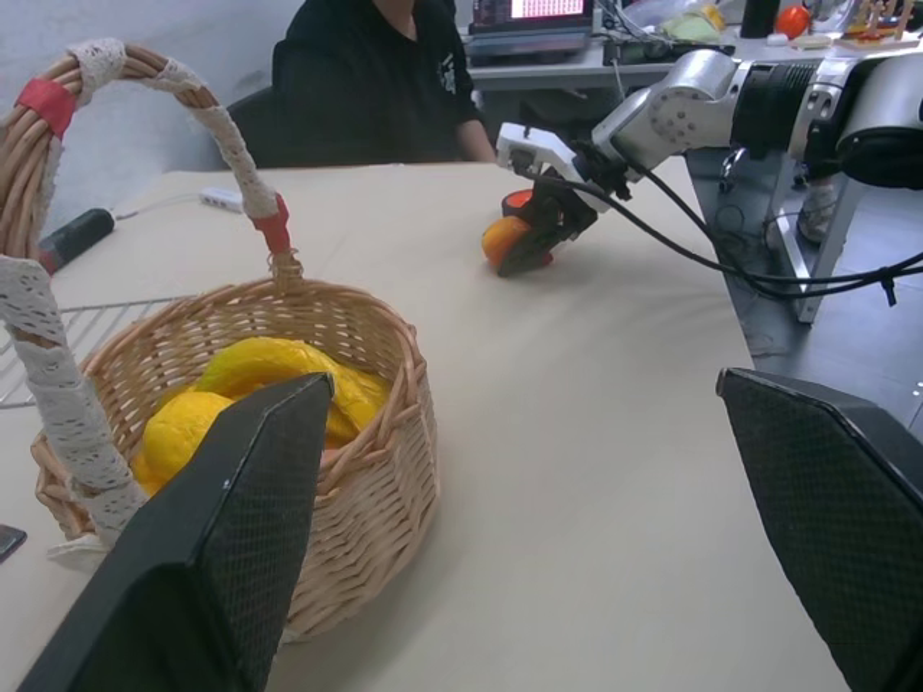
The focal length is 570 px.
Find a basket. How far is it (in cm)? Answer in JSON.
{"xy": [380, 483], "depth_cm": 25.0}
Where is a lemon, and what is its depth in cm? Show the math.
Position in the image: (175, 433)
Edge pixels: (147, 470), (204, 392)
Span in the image = √((204 − 147)² + (470 − 392)²) = 97 px
True span ≈ 4.6 cm
Distance = focal length × true span / span in the image = 570 × 4.6 / 97 = 27.0 cm
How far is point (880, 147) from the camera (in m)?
0.338
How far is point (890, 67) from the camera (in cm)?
34.7
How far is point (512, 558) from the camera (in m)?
0.307
